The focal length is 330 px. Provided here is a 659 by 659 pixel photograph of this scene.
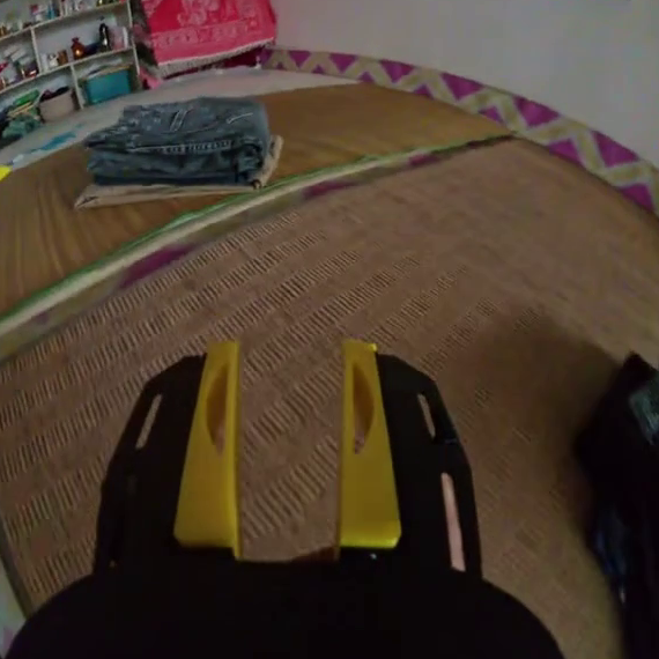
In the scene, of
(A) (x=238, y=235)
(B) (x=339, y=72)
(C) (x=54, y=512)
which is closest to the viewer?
(C) (x=54, y=512)

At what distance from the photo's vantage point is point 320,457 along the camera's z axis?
1.096ft

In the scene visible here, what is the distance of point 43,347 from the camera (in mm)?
382

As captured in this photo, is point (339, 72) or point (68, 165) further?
point (339, 72)

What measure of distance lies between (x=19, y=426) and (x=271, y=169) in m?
0.73

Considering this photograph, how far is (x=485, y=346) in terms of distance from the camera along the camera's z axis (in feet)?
1.51

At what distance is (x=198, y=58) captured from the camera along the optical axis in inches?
79.38

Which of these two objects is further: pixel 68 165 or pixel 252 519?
pixel 68 165

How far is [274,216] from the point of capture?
0.63 m

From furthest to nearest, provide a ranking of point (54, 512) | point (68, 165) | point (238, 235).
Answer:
point (68, 165) → point (238, 235) → point (54, 512)

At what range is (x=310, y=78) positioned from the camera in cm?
195.5

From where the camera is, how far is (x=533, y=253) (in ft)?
2.13

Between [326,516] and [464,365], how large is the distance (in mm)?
269

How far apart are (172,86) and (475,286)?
2.66 metres

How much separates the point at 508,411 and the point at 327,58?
275.6 centimetres

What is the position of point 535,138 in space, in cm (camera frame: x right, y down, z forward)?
(115.0, -104.2, 144.0)

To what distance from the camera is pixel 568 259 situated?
661 millimetres

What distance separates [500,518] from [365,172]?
804 mm

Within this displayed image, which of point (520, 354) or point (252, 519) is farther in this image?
point (520, 354)

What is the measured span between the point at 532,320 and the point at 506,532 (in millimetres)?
353

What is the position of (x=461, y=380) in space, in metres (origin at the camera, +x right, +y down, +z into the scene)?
(0.176, 0.066, 0.414)

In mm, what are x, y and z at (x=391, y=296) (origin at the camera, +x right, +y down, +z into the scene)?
(97, -51, 509)

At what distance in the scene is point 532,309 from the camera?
1.730 feet
